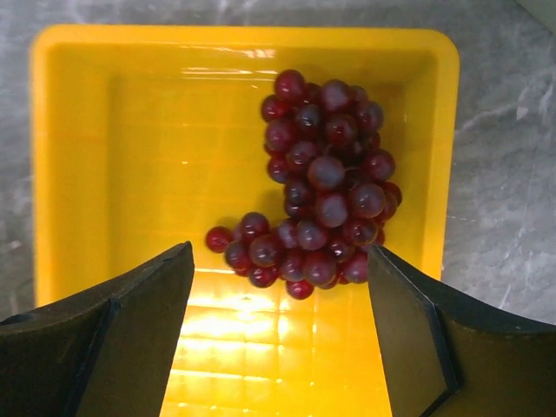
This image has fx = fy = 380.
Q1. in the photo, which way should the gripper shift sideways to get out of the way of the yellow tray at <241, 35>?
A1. right

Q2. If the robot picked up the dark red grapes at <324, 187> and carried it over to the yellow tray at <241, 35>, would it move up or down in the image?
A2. up

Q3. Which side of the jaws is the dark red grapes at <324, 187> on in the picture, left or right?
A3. right

